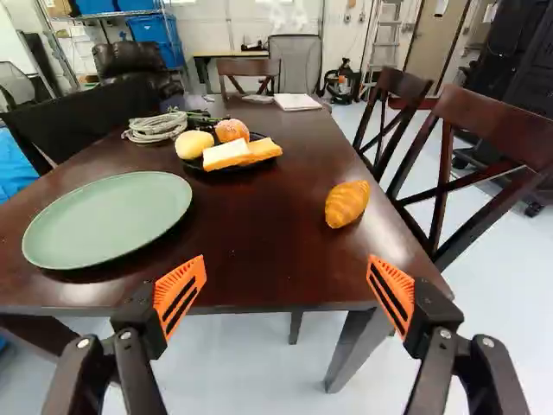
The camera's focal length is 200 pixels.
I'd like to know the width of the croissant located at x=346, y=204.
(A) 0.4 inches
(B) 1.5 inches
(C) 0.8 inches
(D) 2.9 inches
D
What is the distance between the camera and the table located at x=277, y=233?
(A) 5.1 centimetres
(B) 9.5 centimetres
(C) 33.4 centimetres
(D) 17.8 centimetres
C
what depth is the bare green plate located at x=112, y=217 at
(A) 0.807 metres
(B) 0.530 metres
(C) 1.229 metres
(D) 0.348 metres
D
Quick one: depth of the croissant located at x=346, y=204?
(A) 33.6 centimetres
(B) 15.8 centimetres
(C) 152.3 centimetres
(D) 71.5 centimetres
A
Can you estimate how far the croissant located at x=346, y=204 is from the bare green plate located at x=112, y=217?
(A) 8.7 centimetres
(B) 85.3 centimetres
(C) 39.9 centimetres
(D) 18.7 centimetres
C
